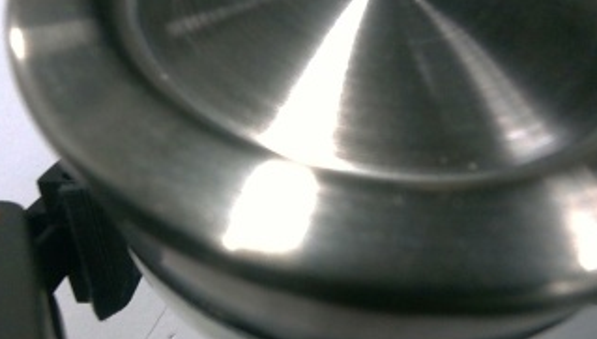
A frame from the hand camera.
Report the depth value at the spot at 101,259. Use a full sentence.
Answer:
Measured from the camera, the spot at 101,259 is 8.2 cm away.
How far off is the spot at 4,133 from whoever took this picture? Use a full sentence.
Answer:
The spot at 4,133 lies at roughly 21.5 cm from the camera.
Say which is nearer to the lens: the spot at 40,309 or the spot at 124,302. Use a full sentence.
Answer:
Depth-wise, of the spot at 40,309 and the spot at 124,302, the nearer is the spot at 40,309.
